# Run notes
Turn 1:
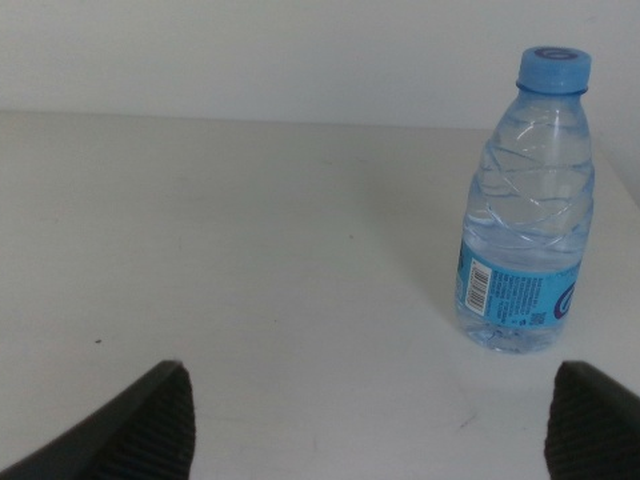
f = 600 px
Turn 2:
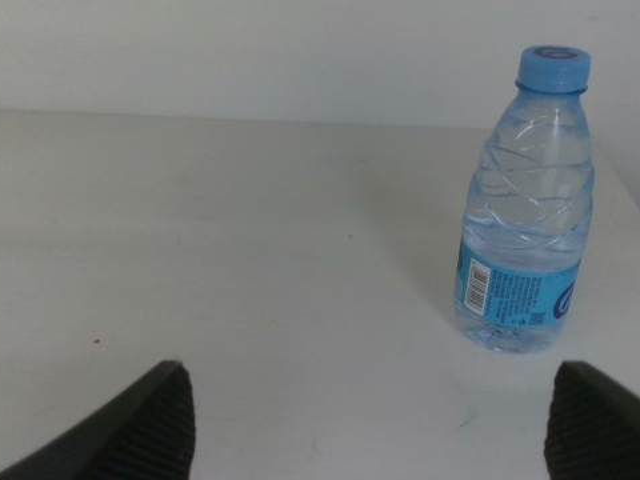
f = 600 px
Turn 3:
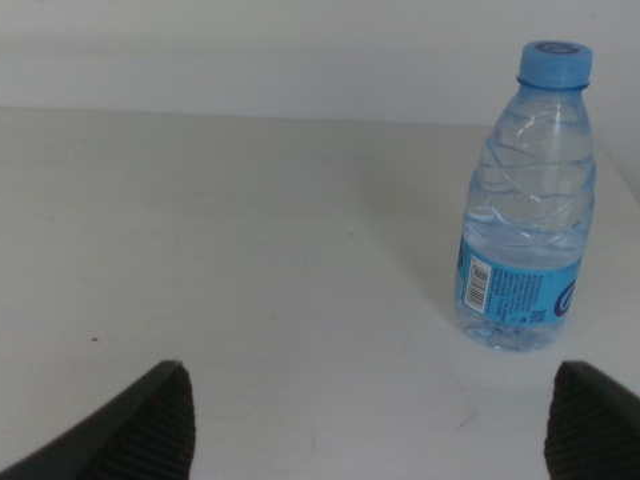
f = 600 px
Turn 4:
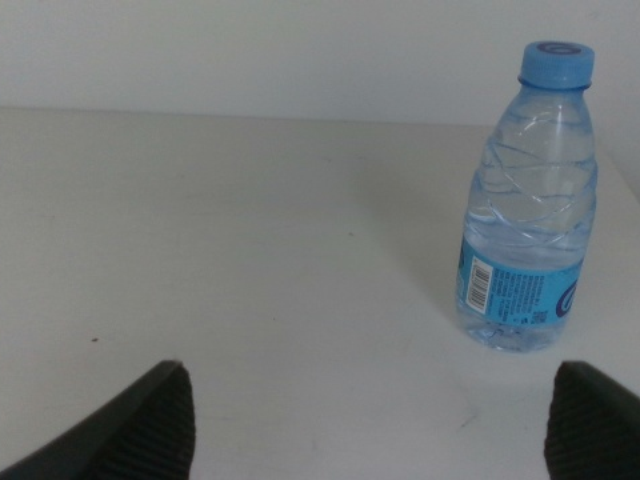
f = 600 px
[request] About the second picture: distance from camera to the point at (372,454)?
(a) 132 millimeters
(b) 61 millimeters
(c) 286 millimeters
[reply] (c)
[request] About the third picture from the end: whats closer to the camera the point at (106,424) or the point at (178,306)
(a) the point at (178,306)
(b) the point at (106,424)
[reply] (b)
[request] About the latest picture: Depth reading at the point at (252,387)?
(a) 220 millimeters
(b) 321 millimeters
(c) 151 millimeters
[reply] (b)
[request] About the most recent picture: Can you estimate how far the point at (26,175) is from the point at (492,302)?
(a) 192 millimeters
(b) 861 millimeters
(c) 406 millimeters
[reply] (c)
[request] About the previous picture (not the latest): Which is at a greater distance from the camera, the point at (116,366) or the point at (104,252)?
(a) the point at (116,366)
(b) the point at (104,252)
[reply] (b)
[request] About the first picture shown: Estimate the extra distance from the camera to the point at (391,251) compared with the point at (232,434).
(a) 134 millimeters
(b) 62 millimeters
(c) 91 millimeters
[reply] (a)
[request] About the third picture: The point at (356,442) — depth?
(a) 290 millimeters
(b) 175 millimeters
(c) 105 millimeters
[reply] (a)
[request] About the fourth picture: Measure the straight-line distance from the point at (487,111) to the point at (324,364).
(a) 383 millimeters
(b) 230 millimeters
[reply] (a)
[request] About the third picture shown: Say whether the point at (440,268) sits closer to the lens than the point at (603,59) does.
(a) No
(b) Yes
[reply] (b)
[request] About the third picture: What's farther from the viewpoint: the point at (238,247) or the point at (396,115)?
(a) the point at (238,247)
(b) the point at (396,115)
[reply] (b)
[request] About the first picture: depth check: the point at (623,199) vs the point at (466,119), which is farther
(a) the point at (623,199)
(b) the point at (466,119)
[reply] (b)
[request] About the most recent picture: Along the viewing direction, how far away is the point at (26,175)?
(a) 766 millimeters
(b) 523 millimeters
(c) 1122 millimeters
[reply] (b)
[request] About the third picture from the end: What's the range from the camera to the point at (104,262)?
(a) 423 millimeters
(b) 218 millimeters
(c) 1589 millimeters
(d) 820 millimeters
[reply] (a)
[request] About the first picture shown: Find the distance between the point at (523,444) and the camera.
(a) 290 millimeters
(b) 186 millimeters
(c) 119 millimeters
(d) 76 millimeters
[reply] (a)
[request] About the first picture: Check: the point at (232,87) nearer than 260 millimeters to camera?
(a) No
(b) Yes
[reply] (a)
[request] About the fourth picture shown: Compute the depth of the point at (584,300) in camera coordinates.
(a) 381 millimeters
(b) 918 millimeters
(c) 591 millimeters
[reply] (a)
